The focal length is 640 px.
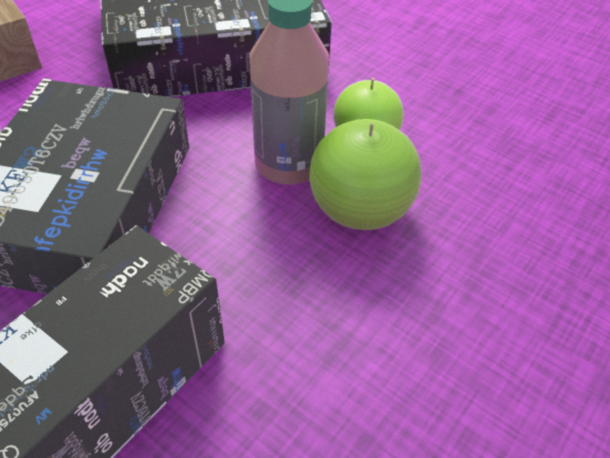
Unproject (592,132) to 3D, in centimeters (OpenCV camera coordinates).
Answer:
(26.5, -8.9, 58.2)

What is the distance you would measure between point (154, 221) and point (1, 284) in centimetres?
11.6

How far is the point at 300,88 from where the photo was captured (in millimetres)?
457

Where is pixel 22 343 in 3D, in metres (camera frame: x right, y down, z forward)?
(-0.150, 0.061, 0.341)

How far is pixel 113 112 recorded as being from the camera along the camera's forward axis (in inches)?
19.69

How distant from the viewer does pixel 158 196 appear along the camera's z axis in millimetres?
496

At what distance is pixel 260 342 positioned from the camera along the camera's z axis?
0.429 meters

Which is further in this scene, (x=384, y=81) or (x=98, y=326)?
(x=384, y=81)

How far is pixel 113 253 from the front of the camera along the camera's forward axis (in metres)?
0.382

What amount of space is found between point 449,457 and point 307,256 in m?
0.174

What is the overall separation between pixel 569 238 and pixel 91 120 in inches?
15.09

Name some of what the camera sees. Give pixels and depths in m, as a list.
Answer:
- bottle (288, 93): 0.458 m
- box (62, 185): 0.446 m

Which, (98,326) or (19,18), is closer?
(98,326)

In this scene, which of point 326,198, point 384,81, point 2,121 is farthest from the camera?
point 384,81

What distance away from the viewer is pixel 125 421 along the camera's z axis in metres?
0.366

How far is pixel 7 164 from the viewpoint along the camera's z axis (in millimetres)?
459

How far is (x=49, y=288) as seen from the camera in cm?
44.3

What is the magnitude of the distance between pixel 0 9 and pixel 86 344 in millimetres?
399
